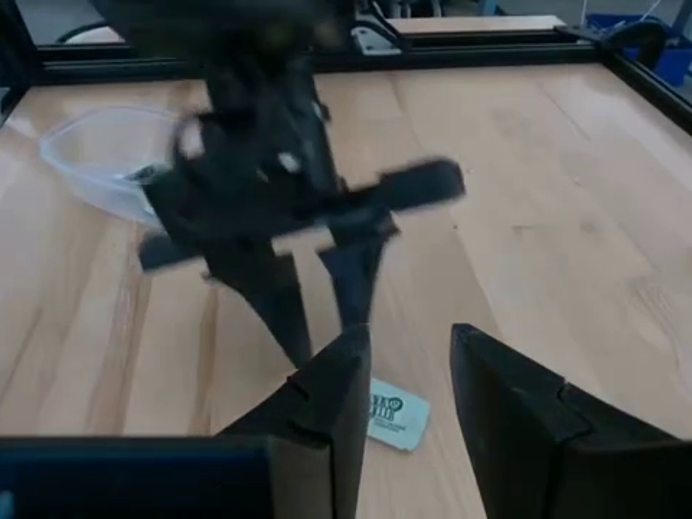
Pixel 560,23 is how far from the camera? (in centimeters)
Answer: About 67.3 cm.
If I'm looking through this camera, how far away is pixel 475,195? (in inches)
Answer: About 16.2 in.
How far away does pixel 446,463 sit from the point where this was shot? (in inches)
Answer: About 9.8 in.
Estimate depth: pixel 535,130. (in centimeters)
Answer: About 49.2 cm.
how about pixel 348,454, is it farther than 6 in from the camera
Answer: No.
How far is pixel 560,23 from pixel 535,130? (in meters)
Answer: About 0.298 m.
